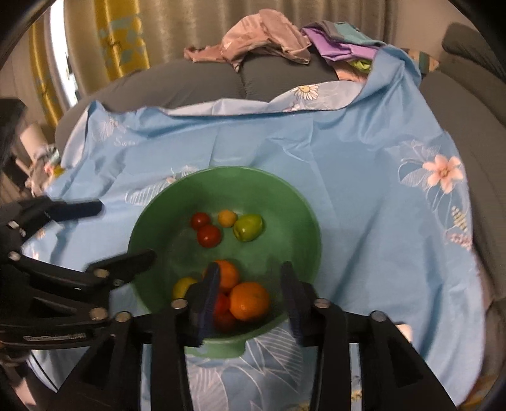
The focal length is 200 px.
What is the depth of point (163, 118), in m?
0.450
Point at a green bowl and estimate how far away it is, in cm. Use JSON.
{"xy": [294, 202], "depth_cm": 21.9}
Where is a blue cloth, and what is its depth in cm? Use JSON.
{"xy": [364, 177], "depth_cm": 34.3}
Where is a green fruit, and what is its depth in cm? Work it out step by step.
Location: (249, 227)
Endpoints: (232, 228), (264, 228)
Span in the image = 264 - 232 = 32 px
Physical span ≈ 4.2 cm
Depth = focal length × physical span / span in the image = 200 × 4.2 / 32 = 26.2 cm
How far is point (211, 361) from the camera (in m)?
0.169
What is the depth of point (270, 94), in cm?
44.9
